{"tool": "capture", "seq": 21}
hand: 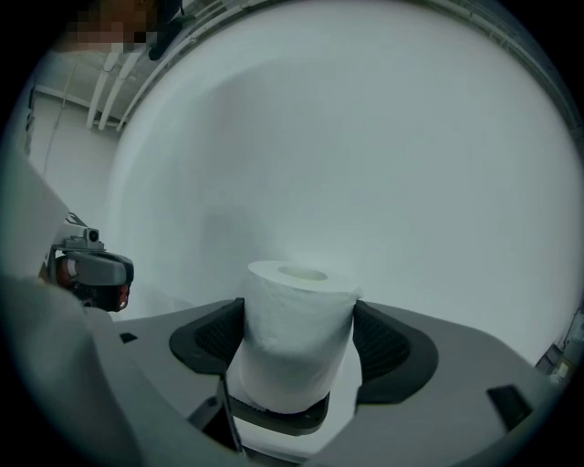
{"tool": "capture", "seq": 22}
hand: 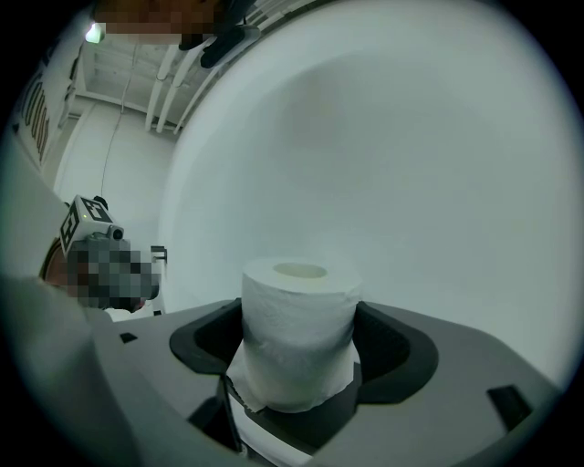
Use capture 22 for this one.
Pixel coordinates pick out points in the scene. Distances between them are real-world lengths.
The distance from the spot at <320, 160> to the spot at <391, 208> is 4.0 inches.
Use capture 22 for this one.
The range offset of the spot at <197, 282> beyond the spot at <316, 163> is 7.4 inches.
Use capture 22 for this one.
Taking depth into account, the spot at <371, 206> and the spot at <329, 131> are 4.5 inches apart.
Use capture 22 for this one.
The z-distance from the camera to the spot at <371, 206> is 4.8 inches.
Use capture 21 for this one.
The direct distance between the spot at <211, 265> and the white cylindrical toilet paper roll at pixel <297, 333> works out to 6.9 inches.
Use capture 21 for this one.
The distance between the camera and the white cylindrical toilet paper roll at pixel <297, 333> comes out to 2.4 inches.
